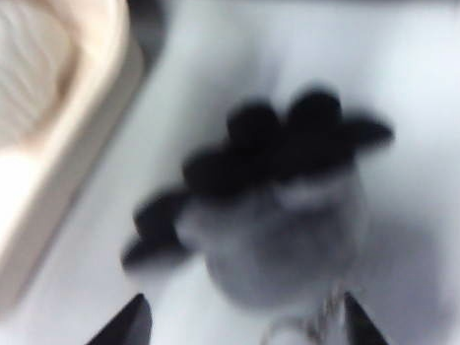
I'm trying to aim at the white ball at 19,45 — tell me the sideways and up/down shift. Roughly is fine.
97 millimeters left / 16 millimeters up.
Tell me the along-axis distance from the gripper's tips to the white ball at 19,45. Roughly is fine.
Roughly 100 millimeters.
